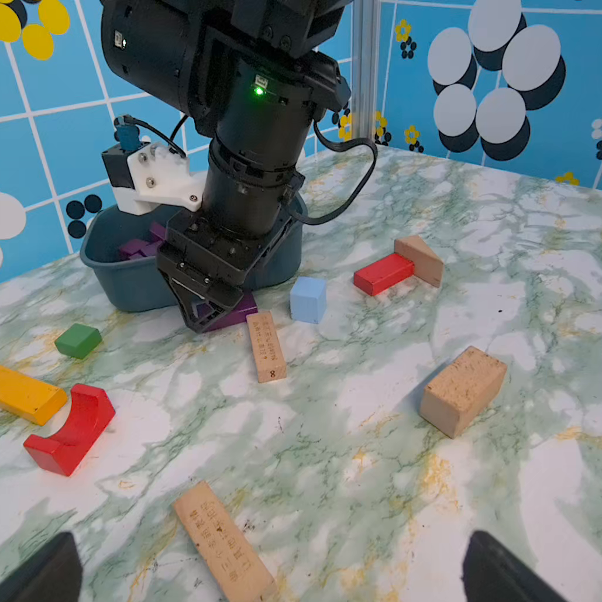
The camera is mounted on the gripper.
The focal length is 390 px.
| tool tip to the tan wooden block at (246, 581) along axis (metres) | 0.07 |
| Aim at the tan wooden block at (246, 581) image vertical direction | down |
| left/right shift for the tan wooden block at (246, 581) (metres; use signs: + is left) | +0.01 |
